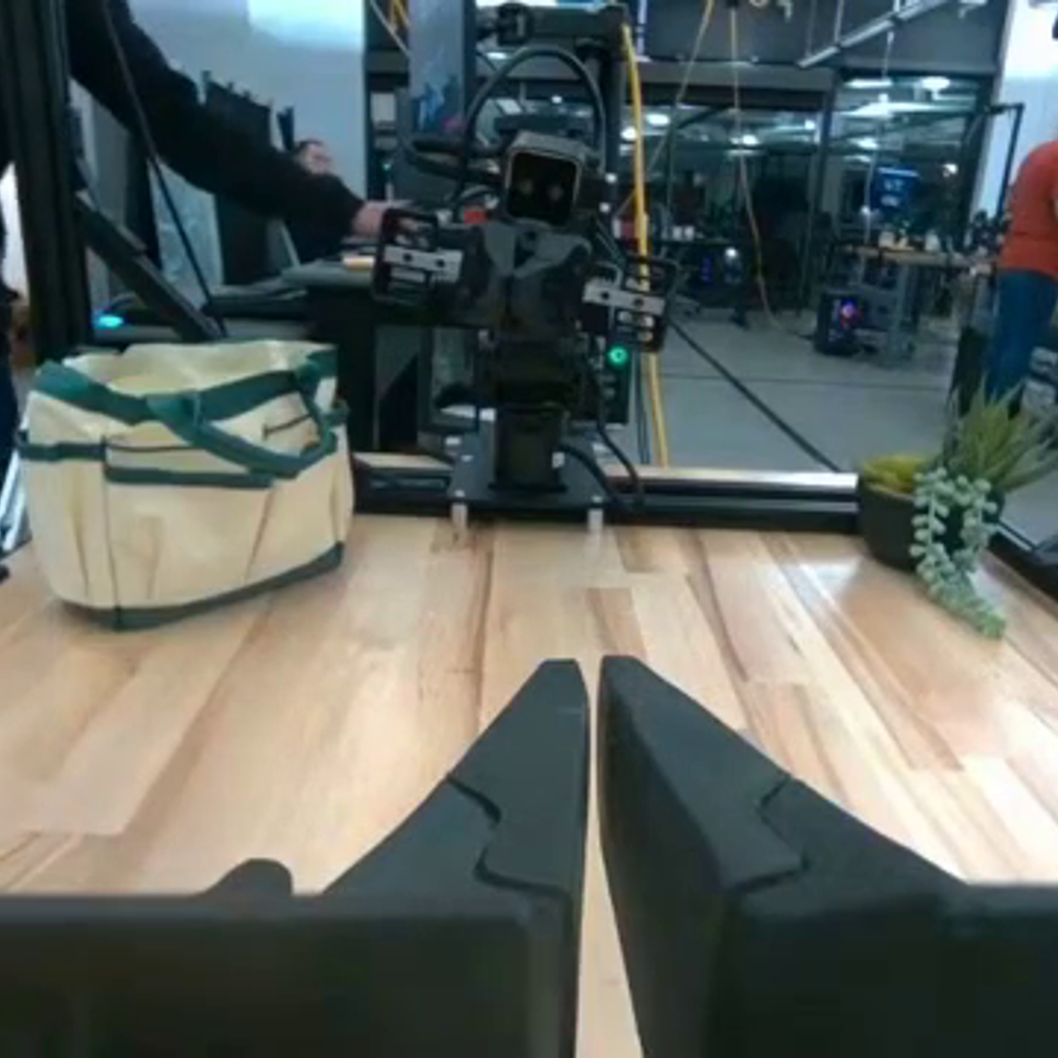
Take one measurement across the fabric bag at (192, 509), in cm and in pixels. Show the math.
Actual size ≈ 15.4 cm
Edges: (167, 345), (207, 606)
Size in the image = √((207 − 167)² + (606 − 345)²) = 264 px
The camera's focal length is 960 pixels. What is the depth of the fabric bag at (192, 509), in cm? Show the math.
Depth = focal length × actual size ÷ size in the image = 960 × 15.4 ÷ 264 = 56.0 cm
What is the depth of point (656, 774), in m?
0.078
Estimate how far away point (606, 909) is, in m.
0.355
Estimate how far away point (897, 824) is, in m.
0.411
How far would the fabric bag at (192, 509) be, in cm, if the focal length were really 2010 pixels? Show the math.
Depth = focal length × actual size ÷ size in the image = 2010 × 15.4 ÷ 264 = 117.2 cm
